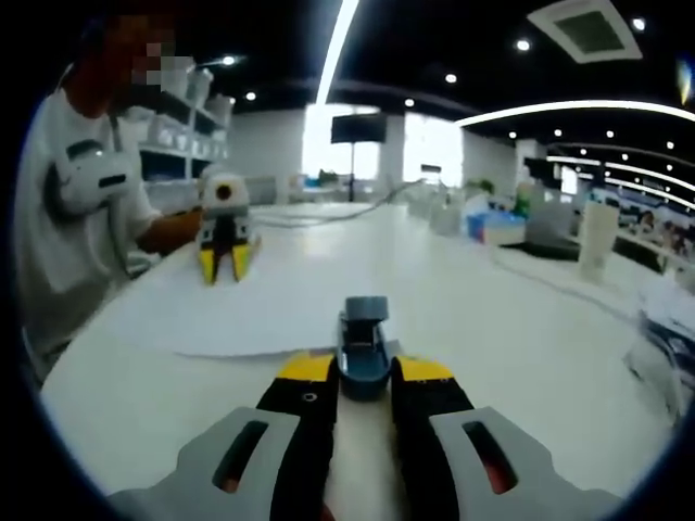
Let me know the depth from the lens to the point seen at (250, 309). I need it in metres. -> 0.19
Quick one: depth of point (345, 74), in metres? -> 3.15
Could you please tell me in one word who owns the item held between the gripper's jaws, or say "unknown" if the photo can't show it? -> Unknown
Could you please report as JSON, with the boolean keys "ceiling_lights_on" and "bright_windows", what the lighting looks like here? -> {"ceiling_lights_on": true, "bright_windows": true}
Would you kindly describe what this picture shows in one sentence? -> A gripper with yellow-tipped jaws holds a small dark blue-grey device over a white table, while a person in a white top at the left holds a similar gripper in a large, brightly lit room.
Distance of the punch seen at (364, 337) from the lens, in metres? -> 0.12
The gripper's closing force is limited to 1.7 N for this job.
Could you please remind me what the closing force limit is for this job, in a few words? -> 1.7 N
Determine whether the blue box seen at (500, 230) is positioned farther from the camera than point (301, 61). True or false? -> false
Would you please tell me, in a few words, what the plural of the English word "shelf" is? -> The plural is "shelves".
